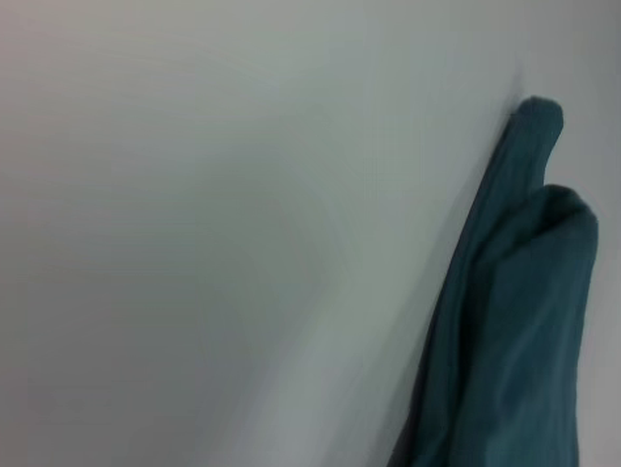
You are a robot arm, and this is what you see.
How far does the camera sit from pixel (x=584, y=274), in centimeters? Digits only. 29.9
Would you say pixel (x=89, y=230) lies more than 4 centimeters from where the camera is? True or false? true
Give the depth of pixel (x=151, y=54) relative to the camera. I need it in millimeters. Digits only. 111
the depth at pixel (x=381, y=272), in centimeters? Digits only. 20.0
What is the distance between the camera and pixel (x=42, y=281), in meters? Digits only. 0.094
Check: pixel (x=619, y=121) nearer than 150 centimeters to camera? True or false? true
